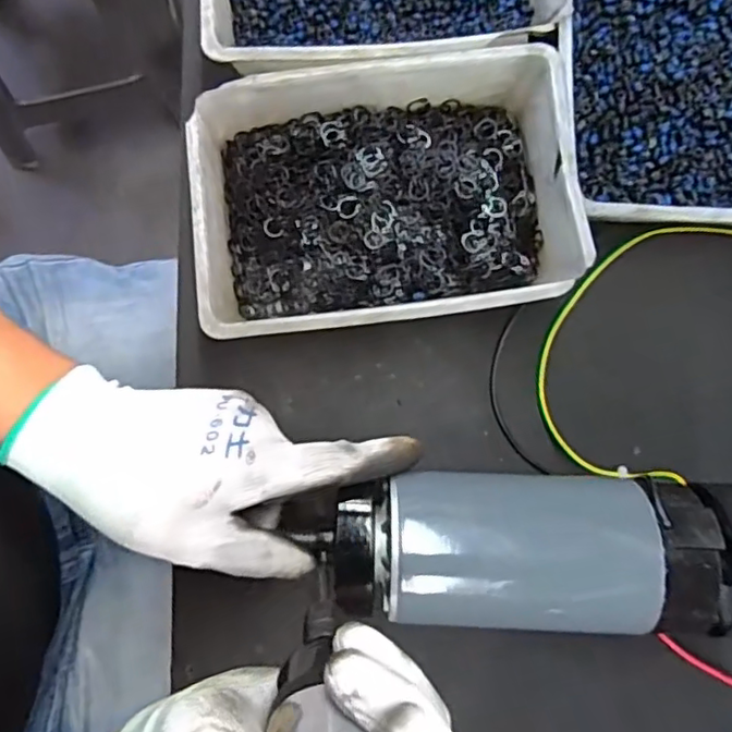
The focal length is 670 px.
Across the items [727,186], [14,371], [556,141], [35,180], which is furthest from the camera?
[35,180]

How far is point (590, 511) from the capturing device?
0.329 metres

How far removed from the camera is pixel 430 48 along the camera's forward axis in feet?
1.179

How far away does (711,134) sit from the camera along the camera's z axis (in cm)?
40.3

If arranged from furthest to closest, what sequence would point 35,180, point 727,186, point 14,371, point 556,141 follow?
point 35,180 > point 727,186 > point 556,141 > point 14,371

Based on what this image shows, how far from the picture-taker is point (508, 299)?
13.48 inches

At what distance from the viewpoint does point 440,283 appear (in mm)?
379

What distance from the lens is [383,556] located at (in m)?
0.327

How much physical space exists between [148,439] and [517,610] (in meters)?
0.192

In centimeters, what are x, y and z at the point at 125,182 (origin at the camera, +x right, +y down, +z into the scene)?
(-46.7, -35.6, 123.8)

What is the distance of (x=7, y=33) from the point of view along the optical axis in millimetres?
1197

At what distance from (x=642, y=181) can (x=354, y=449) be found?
236mm

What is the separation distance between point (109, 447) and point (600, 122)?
0.335 meters

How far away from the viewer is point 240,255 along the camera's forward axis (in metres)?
0.383

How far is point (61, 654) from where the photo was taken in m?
0.495

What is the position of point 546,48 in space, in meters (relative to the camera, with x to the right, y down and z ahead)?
(0.098, -0.174, 0.360)

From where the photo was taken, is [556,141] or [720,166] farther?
[720,166]

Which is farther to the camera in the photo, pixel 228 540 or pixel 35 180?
pixel 35 180

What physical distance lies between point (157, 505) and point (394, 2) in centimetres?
32.7

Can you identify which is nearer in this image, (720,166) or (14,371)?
(14,371)

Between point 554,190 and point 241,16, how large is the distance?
0.214 m

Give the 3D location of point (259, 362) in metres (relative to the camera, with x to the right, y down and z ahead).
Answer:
(-0.062, -0.003, 0.378)

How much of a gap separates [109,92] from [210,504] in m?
0.932
